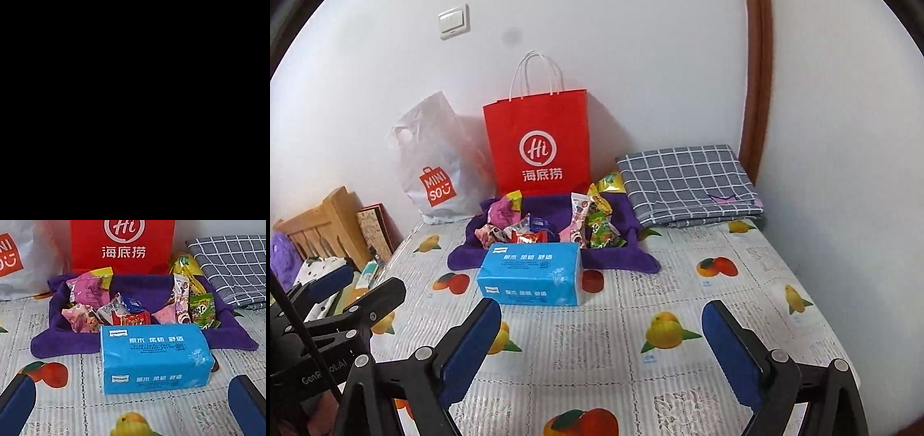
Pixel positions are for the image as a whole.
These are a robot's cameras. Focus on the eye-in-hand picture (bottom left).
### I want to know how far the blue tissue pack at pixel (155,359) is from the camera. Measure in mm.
It's 332 mm away.

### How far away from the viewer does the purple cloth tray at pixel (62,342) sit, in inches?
Looks like 15.5 in.

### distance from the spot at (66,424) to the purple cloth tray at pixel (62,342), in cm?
About 13.6 cm.

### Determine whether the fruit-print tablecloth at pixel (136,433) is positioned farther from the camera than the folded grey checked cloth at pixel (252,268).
No

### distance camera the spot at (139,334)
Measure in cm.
The depth is 36.6 cm.

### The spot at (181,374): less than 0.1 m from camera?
No

